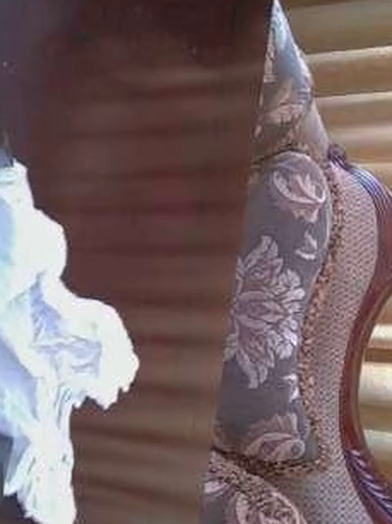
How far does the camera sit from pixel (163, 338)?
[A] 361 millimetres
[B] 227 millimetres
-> [A]
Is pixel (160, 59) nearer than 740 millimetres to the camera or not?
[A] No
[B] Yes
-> [B]
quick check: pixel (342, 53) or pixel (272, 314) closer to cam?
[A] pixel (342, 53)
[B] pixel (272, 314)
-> [B]
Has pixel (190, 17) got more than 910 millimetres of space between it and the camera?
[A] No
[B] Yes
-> [A]
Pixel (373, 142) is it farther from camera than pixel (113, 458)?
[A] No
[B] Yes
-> [B]
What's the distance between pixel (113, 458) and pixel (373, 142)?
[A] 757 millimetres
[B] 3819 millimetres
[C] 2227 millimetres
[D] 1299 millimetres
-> [C]
